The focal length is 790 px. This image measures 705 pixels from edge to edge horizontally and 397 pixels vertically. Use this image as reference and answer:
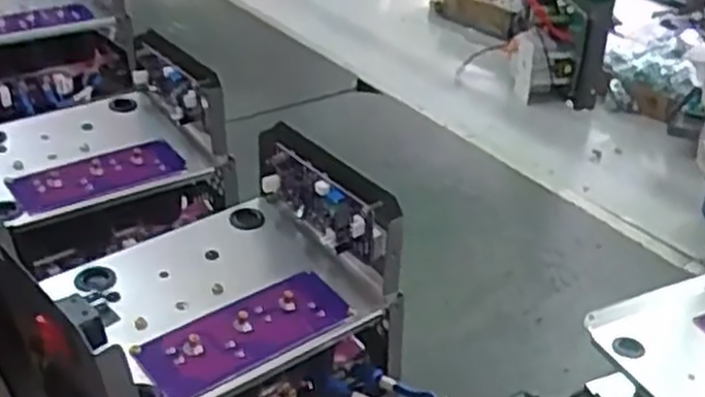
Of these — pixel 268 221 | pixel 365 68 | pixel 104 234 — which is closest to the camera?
pixel 268 221

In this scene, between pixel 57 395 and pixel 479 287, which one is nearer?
pixel 57 395

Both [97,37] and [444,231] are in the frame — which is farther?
[97,37]

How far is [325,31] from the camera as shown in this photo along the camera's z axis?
4.508 feet

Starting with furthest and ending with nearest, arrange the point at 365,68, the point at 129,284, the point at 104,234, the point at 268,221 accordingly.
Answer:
the point at 365,68
the point at 104,234
the point at 268,221
the point at 129,284

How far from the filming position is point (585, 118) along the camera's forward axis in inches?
43.89

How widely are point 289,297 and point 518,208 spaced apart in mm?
423

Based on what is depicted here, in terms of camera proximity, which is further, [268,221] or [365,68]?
[365,68]

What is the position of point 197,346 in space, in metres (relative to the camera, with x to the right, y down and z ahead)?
(-0.096, 0.092, 0.490)

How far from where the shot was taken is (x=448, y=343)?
2.215 ft

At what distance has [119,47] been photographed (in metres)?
1.091

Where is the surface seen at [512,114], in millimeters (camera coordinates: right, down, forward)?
(232, -120, 1129)

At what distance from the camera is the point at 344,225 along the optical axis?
21.27 inches

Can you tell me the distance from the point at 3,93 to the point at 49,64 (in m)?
0.065

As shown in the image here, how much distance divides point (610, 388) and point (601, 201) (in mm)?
339

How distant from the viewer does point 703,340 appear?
23.30 inches

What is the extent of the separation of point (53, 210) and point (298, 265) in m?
0.214

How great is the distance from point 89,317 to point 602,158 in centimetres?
75.5

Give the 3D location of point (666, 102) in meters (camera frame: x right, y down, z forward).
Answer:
(0.444, -0.136, 1.095)

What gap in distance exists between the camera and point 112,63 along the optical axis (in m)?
1.074

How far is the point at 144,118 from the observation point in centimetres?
77.2

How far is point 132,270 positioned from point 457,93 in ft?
2.431

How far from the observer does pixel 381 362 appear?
591mm
